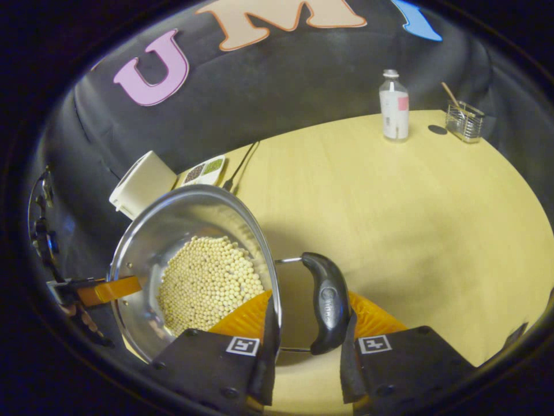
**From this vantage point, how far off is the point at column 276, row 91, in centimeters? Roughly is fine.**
39 cm

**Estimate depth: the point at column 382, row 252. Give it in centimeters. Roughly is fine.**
21 cm

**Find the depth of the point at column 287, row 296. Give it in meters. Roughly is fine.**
0.22 m

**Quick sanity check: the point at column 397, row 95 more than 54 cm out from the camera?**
No

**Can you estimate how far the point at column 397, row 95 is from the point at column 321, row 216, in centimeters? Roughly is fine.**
30 cm

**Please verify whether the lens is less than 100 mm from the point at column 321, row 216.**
No

